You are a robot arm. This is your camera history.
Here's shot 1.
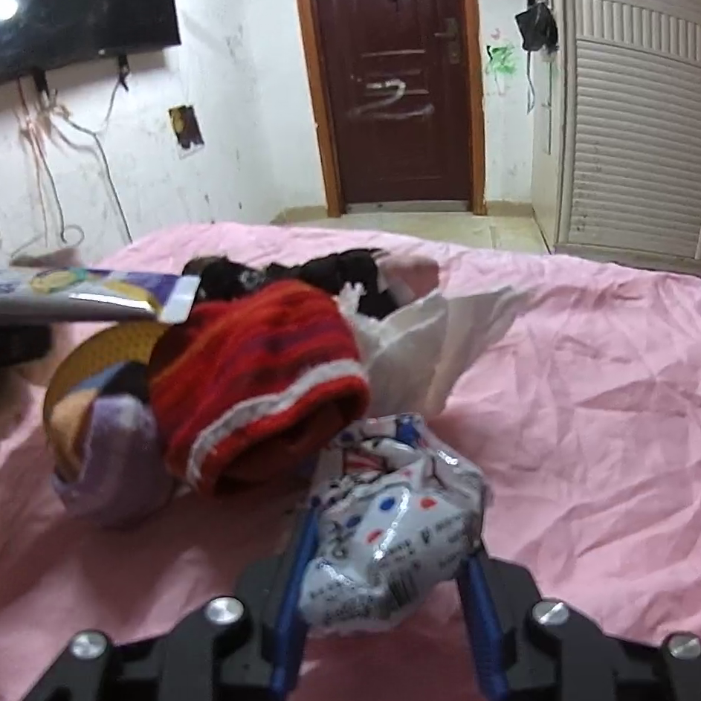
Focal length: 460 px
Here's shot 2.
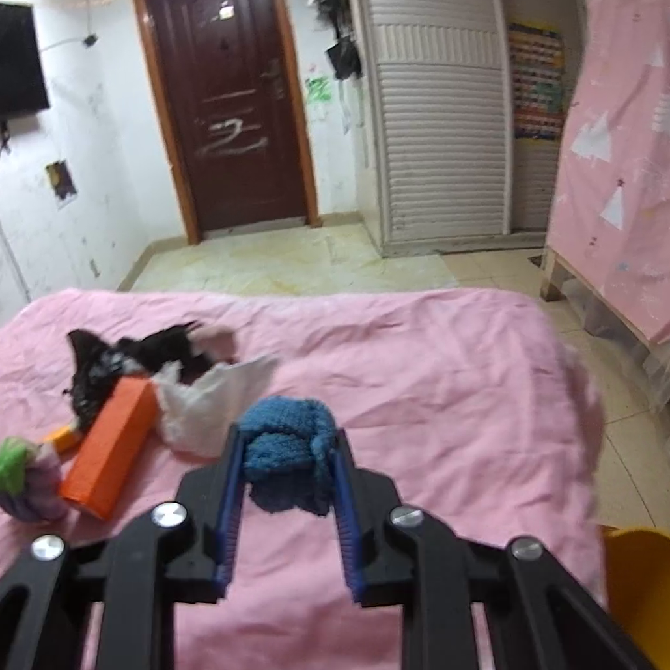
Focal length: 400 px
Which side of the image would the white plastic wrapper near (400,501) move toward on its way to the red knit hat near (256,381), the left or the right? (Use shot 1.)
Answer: Left
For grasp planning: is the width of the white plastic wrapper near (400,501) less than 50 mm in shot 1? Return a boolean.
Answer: True
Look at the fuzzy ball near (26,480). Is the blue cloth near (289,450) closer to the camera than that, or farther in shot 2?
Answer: Closer
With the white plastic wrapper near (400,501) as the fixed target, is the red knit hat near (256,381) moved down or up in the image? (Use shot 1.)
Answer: Down
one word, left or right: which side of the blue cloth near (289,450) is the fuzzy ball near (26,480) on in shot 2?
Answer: Left
